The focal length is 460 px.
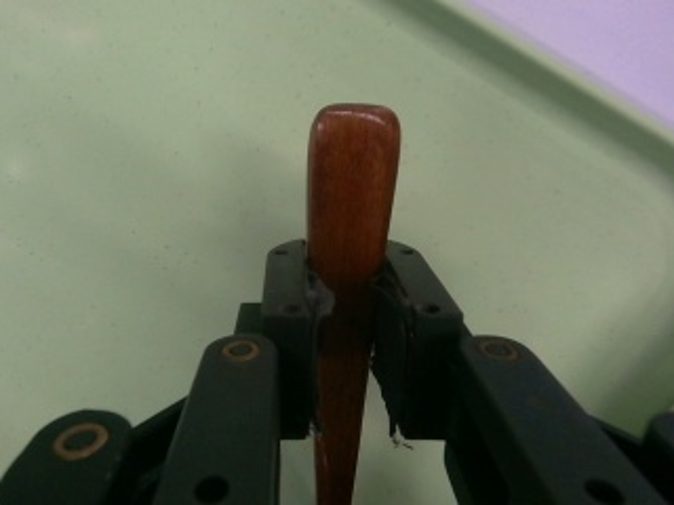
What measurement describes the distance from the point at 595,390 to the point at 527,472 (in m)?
0.11

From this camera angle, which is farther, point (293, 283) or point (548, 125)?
point (548, 125)

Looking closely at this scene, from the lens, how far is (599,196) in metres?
0.14

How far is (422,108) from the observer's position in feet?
0.45

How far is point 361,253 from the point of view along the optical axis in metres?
0.09

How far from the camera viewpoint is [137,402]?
148 mm

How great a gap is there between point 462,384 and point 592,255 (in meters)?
0.09

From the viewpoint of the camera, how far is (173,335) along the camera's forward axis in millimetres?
146

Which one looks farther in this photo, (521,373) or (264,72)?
(264,72)

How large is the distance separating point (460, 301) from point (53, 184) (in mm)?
136

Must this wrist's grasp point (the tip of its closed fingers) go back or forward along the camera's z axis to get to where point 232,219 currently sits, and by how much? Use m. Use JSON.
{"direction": "forward", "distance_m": 0.030}

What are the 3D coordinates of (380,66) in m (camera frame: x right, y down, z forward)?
(0.012, -0.055, 0.137)

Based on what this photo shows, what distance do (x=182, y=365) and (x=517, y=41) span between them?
138 millimetres

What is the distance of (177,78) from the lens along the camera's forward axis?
14.0 centimetres

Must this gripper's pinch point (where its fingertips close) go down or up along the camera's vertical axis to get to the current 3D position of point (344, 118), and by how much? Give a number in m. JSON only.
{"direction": "up", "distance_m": 0.029}

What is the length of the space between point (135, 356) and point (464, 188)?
0.12 meters

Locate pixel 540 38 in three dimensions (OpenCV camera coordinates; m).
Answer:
(0.059, -0.062, 0.137)

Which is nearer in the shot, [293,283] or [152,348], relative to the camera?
[293,283]

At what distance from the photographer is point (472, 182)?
13.8 centimetres

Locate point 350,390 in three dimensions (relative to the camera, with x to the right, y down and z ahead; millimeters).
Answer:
(3, 29, 98)

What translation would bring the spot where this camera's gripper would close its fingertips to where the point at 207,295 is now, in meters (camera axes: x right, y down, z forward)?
(-0.041, 0.007, 0.032)

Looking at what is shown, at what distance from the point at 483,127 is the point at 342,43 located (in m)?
0.05

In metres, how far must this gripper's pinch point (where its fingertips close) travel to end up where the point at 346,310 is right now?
0.02

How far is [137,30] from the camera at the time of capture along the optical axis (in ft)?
0.46

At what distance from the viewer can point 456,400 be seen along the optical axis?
0.244ft
